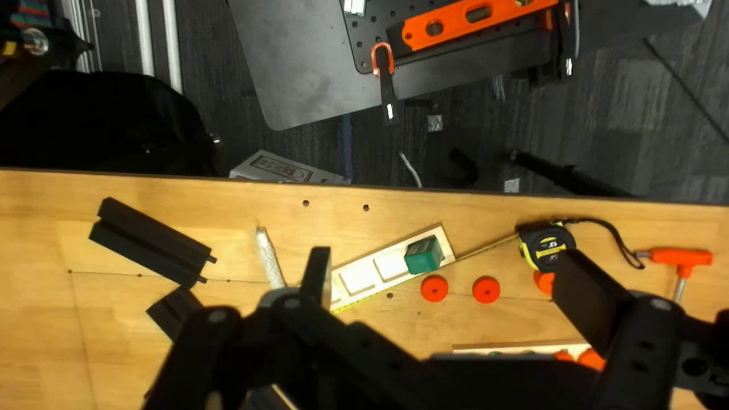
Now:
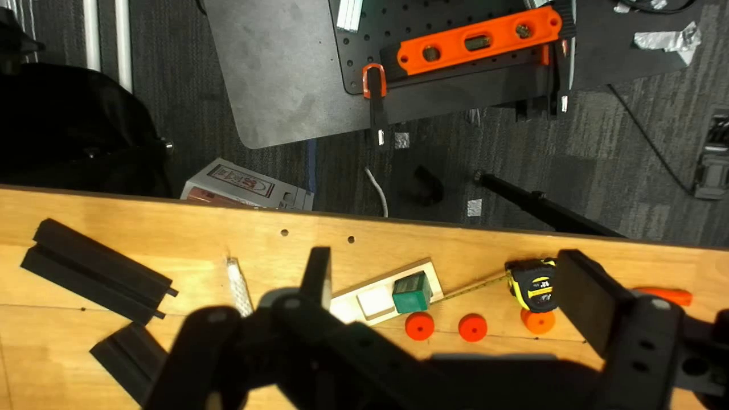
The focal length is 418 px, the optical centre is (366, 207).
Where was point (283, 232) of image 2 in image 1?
[305, 203]
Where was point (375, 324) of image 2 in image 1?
[391, 288]
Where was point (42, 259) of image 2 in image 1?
[106, 232]
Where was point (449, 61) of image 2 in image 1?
[451, 34]
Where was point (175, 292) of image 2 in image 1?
[214, 260]
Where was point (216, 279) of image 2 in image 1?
[248, 247]
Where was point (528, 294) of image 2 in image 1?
[537, 254]
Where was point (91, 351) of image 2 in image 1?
[147, 311]
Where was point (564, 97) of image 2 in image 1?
[567, 59]
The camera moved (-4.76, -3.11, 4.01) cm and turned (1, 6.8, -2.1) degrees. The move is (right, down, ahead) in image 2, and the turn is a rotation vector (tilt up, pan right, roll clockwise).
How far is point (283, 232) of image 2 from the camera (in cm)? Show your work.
Same point in image 1: (305, 203)
Lens distortion: small
With the camera's turn undone = (305, 203) rotated by (-1, -6.8, 2.1) degrees = (253, 207)
Parallax in x = 253 - 283 = -30 px
Pixels from centre = 253 - 366 = -113 px
Depth = (focal length · move right - pixels from centre · move ahead) / parallax = (418 · (-4.76) - (-113) · 4.01) / (-30) = (-1989.68 - (-453.13)) / (-30) = -1536.55 / (-30) = 51.2 cm
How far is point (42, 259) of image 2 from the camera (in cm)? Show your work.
Same point in image 1: (106, 232)
Lens distortion: small
With the camera's turn undone = (106, 232) rotated by (-1, -6.8, 2.1) degrees = (30, 230)
Parallax in y = 230 - 259 = -29 px
Pixels from centre = 230 - 207 = 23 px
Depth = (focal length · move down - pixels from centre · move ahead) / parallax = (418 · (-3.11) - 23 · 4.01) / (-29) = (-1299.98 - 92.23) / (-29) = -1392.21 / (-29) = 48.0 cm
